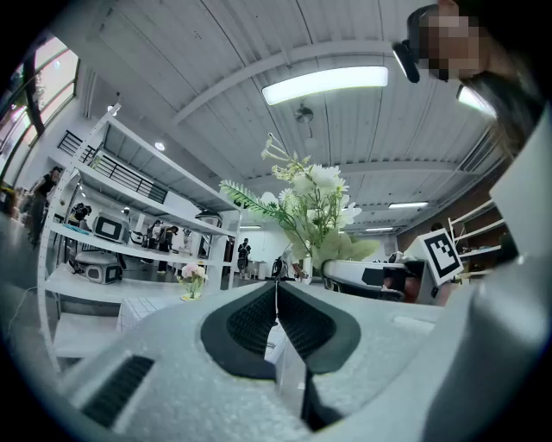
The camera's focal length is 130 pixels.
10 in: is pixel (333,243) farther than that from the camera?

No.

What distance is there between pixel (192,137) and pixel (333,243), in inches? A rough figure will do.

Approximately 99 in.

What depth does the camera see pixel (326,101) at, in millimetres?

Approximately 1227 mm.

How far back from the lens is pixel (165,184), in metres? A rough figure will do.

Approximately 1.38 m.

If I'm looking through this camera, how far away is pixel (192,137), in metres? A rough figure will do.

Approximately 1.73 m.

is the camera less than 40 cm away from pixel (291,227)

Yes.

